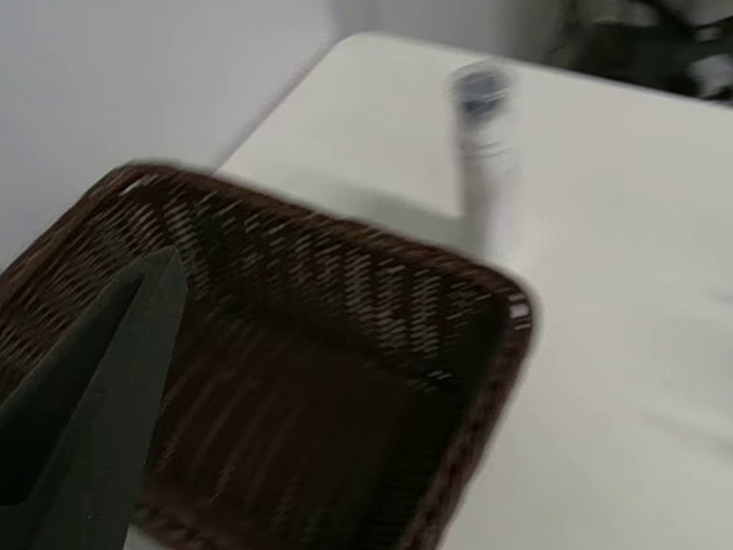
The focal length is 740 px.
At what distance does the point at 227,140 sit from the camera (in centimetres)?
65.9

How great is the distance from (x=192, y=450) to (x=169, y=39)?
11.94 inches

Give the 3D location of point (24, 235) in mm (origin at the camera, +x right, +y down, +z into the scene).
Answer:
(-228, -26, 508)

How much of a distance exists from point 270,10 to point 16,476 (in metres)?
0.625

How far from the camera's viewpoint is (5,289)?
45.0 centimetres

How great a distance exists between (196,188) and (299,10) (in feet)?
0.928

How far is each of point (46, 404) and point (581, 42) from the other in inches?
66.00

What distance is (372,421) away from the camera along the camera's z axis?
456 millimetres

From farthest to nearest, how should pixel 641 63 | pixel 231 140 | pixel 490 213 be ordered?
pixel 641 63, pixel 231 140, pixel 490 213

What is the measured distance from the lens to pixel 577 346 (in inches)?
18.46

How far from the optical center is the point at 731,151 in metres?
0.561

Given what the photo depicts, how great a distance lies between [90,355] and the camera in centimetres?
9.7

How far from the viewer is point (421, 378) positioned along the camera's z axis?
46.7 centimetres

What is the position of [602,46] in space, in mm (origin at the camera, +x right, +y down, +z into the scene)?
(535, -516, 1645)

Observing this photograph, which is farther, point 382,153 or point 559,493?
point 382,153

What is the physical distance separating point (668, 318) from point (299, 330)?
9.77 inches

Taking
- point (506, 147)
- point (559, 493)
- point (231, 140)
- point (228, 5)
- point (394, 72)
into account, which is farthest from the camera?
point (394, 72)

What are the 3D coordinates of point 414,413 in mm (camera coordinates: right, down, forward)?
(30, 86, 454)

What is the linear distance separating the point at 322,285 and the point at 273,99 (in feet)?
0.953

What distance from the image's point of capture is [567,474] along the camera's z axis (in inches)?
16.32

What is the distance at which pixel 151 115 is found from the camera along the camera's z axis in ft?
1.879

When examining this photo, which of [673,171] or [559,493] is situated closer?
[559,493]

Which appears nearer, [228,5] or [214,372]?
[214,372]
